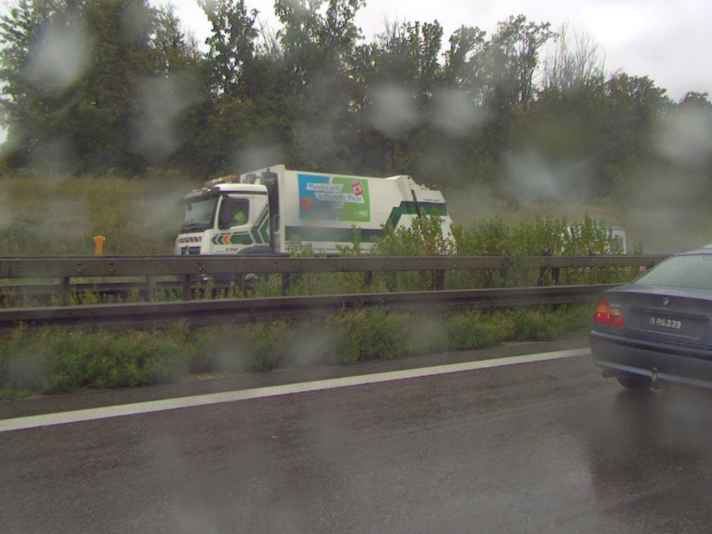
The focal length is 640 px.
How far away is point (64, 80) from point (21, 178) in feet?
38.2

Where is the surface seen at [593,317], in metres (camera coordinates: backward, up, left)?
(-5.72, -0.41, -1.99)

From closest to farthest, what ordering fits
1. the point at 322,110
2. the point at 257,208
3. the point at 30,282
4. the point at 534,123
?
the point at 30,282 < the point at 257,208 < the point at 322,110 < the point at 534,123

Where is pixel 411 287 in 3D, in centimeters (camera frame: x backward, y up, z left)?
(-1069, -32, -88)

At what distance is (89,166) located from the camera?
44.2 metres

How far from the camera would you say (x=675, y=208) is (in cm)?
7518

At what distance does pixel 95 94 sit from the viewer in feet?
163

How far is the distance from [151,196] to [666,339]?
34162 mm

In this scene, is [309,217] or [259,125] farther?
[259,125]

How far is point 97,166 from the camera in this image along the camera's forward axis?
4436cm

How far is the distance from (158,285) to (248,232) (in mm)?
9228

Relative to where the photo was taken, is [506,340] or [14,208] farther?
[14,208]

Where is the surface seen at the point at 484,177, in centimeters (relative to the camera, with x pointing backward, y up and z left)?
(-7292, 960, -1406)

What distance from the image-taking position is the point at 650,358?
529 centimetres

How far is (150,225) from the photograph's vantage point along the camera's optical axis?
3259 cm

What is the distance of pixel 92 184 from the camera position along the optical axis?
35167mm

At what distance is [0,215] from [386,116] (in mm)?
49450

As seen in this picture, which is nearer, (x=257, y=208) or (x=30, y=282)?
(x=30, y=282)

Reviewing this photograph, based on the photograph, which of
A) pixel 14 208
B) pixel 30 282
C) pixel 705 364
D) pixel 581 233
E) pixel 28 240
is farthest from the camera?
pixel 14 208

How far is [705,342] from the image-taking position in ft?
16.8

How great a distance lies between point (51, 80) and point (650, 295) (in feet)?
145

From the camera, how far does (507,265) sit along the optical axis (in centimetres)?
1025

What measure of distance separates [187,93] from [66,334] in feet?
159
